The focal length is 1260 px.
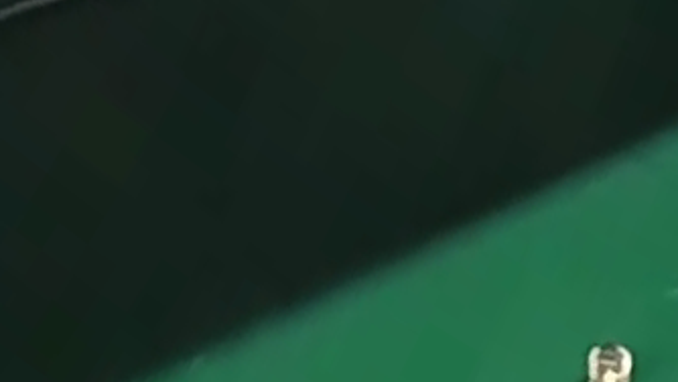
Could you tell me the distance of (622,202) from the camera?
50.3 centimetres

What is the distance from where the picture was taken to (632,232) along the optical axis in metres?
0.489

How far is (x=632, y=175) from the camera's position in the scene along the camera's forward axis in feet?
1.690

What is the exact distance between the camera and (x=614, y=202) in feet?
1.655

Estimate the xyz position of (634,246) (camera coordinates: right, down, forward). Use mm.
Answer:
(115, 22, 483)

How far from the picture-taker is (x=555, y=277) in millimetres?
474

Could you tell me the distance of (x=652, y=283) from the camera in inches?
18.44

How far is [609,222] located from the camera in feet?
1.618

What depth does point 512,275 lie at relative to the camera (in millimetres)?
477

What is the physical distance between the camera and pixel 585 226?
493 millimetres
